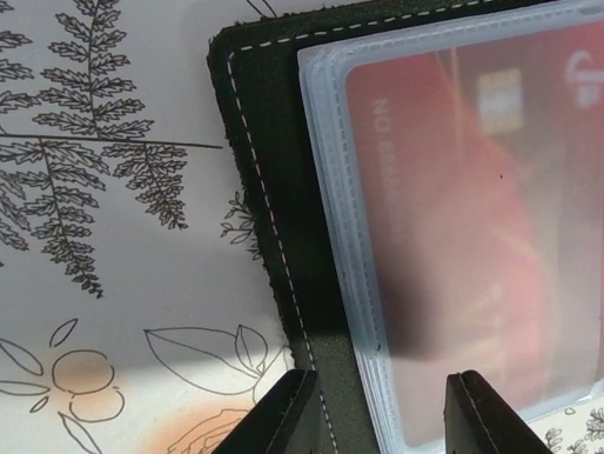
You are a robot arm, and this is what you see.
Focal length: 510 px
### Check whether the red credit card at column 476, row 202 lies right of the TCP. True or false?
True.

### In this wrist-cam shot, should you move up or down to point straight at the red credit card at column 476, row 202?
Up.

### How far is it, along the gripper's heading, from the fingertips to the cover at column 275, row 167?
1.0 cm.

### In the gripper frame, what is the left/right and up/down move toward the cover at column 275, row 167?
1.9 cm to the left, then 4.2 cm up.

